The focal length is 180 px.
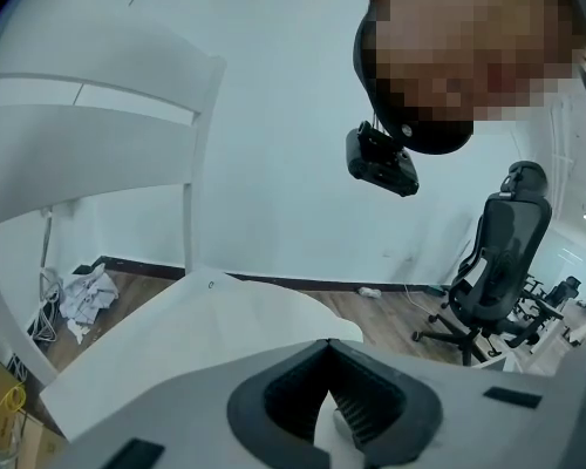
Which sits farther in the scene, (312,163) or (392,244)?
(392,244)

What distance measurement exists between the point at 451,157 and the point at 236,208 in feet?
4.553

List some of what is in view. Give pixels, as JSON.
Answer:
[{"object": "cushion", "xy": [181, 333]}, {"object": "black office chair", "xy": [497, 264]}]

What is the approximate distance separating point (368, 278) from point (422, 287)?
2.373ft

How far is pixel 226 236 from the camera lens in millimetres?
844

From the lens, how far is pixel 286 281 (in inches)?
39.66

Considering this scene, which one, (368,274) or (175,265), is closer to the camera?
(175,265)

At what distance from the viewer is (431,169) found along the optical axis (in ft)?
2.971

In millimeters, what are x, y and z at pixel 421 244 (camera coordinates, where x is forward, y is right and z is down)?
(1134, 970, 55)

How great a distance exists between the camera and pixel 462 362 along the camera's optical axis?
0.614 m

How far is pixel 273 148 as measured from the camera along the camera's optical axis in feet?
2.411

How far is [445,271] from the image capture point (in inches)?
53.60

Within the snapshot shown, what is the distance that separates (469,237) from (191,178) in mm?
2158

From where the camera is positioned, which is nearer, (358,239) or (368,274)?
(358,239)

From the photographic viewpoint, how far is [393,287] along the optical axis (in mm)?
1239

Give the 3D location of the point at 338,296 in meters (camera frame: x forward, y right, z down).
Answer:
(1.081, 0.289, 0.402)

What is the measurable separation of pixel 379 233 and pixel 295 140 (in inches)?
28.29

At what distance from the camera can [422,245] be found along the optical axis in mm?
1143
